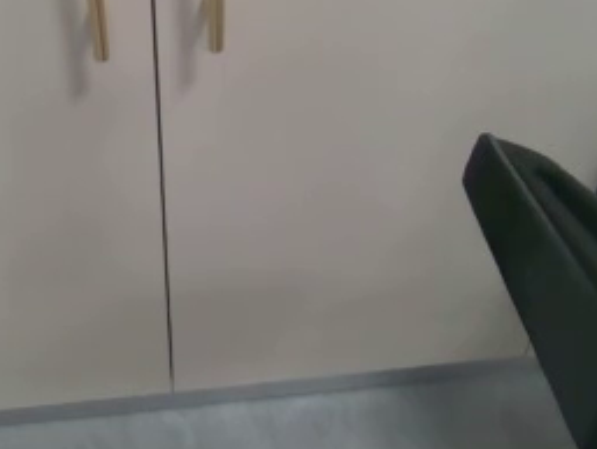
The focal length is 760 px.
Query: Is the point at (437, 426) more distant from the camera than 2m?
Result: nope
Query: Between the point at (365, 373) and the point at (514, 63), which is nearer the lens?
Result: the point at (514, 63)
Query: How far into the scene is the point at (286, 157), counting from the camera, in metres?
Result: around 0.636m
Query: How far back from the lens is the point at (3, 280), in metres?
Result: around 0.641m
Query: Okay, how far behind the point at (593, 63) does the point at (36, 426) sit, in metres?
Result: around 0.226m
